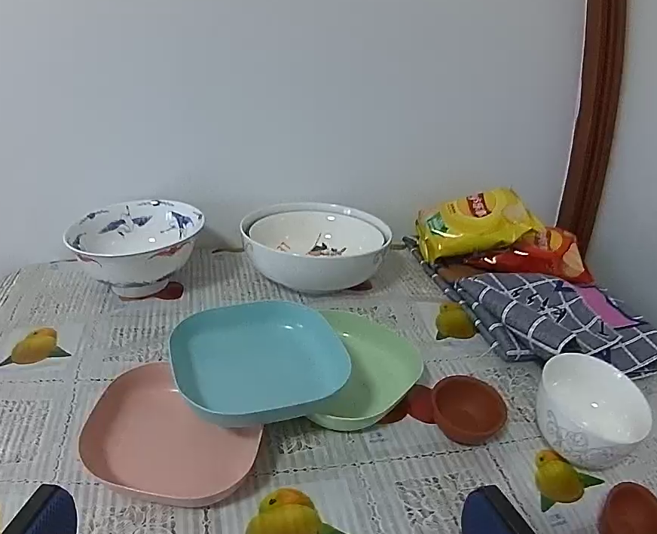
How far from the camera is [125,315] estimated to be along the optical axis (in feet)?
1.64

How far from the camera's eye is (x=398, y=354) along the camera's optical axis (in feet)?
1.49

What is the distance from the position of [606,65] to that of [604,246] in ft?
1.11

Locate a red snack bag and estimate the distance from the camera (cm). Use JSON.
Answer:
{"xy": [542, 256], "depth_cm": 63.8}

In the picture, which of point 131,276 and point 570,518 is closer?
point 570,518

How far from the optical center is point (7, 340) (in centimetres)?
43.2

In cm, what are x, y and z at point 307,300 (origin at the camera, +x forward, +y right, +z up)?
(56.4, -2.6, -4.1)

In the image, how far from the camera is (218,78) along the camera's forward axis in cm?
59.1

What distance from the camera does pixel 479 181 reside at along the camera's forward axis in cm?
76.5

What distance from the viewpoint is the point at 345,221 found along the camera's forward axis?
0.67 metres

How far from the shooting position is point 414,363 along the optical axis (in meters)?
0.43

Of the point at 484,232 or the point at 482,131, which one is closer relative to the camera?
the point at 484,232

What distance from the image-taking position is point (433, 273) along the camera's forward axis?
65.6 cm

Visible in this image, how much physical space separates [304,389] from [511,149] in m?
0.61

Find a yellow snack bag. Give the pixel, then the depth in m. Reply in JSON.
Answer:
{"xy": [478, 222], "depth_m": 0.645}

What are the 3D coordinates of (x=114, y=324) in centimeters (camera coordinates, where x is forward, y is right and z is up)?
(48.0, -23.9, -5.9)

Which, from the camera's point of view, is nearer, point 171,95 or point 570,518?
point 570,518

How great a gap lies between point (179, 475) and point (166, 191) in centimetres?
43.8

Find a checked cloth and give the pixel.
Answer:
[557, 316]

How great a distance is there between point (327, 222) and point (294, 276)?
0.16m
